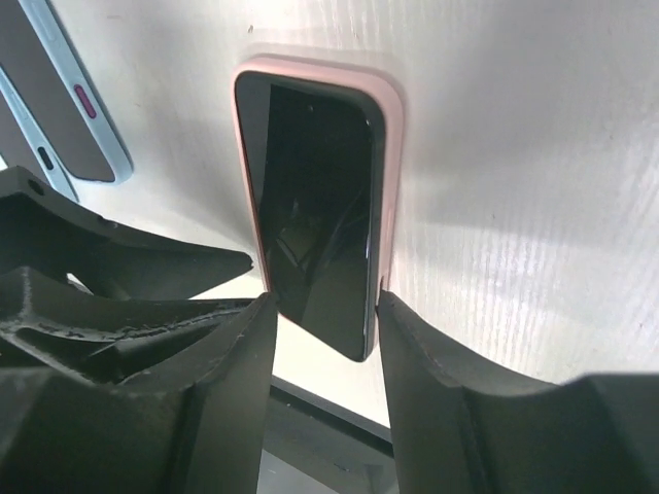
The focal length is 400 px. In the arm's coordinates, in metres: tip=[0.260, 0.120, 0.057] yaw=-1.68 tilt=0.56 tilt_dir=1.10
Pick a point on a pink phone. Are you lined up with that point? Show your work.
Pink phone: pixel (319, 128)
Where the gripper would land: (366, 251)
Error right in the image ≈ -0.023 m
Error up in the image ≈ 0.050 m
Image right, in the arm's axes = (cos(yaw), sin(yaw)) = (cos(-1.68), sin(-1.68)) = (-0.109, -0.994)
Image up, in the arm's axes = (-sin(yaw), cos(yaw)) = (0.994, -0.109)
Move = error right · image right + error up · image up = -0.023 · (-0.109, -0.994) + 0.050 · (0.994, -0.109) = (0.052, 0.017) m
Goal = tip + move = (0.260, 0.120) + (0.052, 0.017) = (0.312, 0.137) m
Distance to move = √(0.052² + 0.017²) = 0.055 m
Lined up (within 0.02 m)? 0.055 ≥ 0.02, so no
